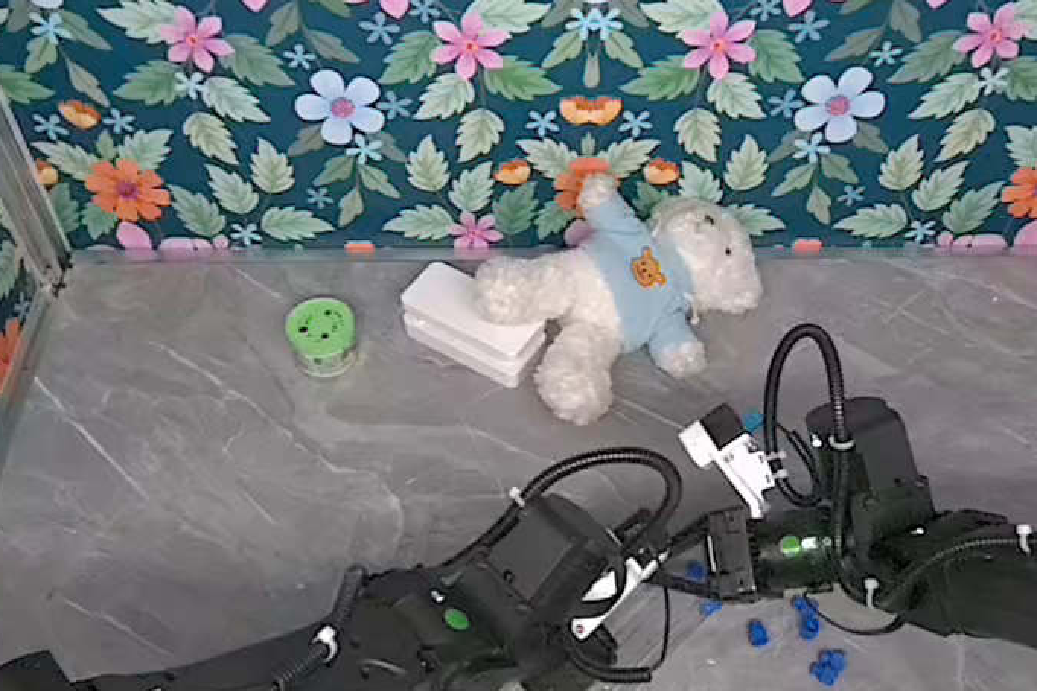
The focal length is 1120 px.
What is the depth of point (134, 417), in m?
1.101
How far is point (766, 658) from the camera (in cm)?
93.7
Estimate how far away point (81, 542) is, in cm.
101.2
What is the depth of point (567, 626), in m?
0.754
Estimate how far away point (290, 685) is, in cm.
51.5
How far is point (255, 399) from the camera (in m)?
1.111
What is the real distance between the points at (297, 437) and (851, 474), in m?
0.547
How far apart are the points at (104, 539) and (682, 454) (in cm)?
53.8
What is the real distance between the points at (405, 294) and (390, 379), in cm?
8.8
